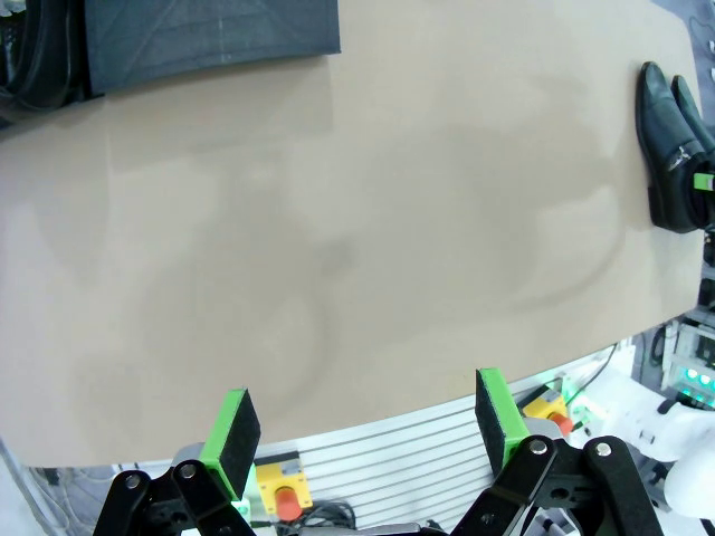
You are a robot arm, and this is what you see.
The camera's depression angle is 71 degrees.
